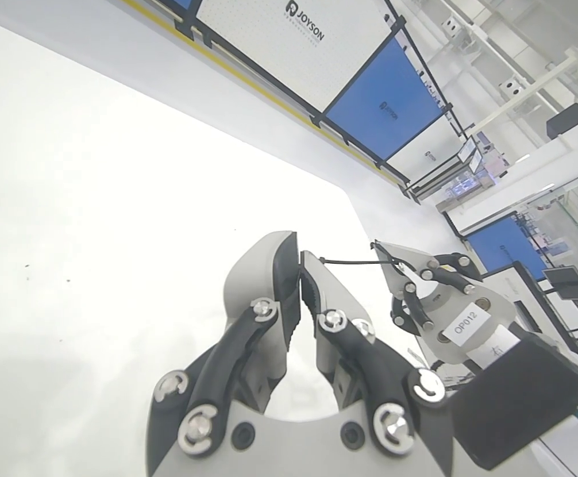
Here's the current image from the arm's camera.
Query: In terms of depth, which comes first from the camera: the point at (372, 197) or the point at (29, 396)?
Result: The point at (29, 396)
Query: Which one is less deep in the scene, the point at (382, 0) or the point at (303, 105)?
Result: The point at (382, 0)
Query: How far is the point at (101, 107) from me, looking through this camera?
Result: 354 mm
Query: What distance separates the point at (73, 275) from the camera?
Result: 235 mm
